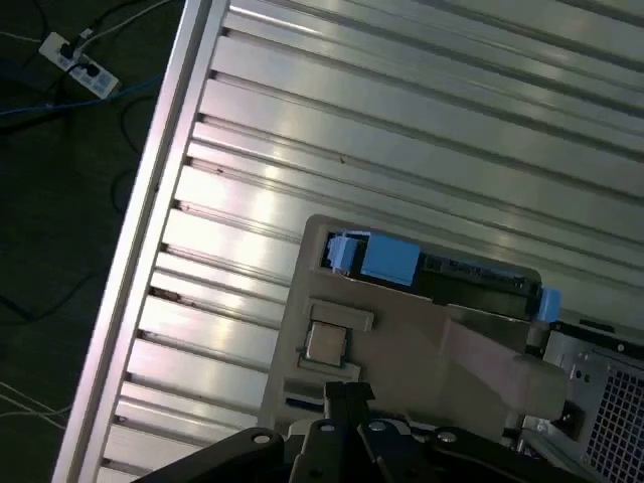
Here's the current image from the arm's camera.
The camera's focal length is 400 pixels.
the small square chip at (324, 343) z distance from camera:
34.0 centimeters
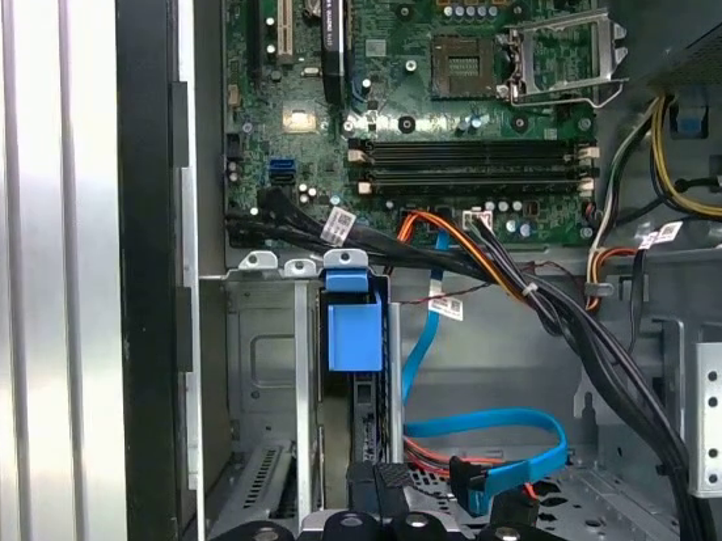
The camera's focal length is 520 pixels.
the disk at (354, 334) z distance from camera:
20.3 centimeters
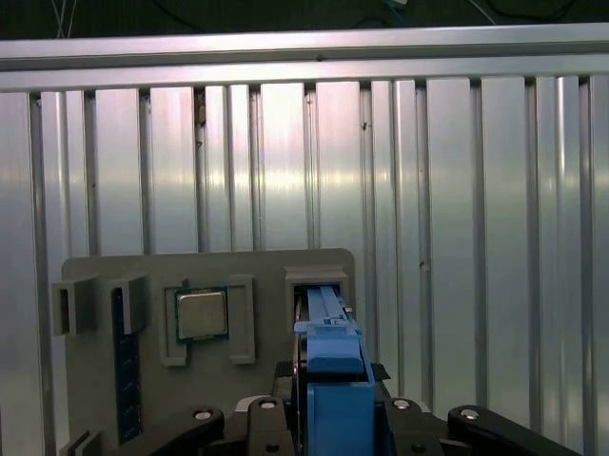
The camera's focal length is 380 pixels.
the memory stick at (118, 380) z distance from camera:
24.3 centimeters
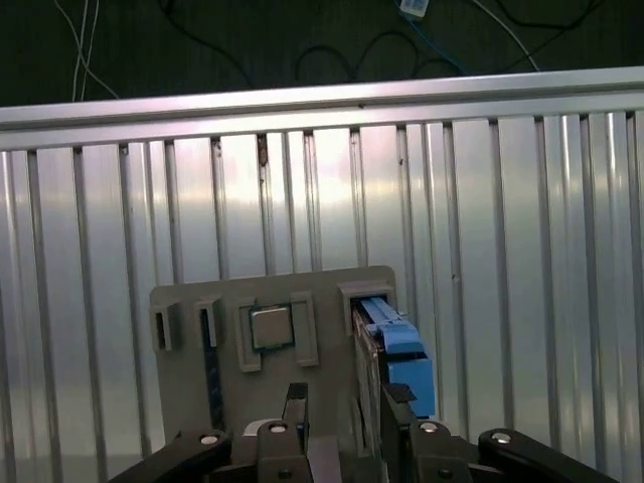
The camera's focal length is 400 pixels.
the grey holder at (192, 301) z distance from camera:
33.5 centimeters
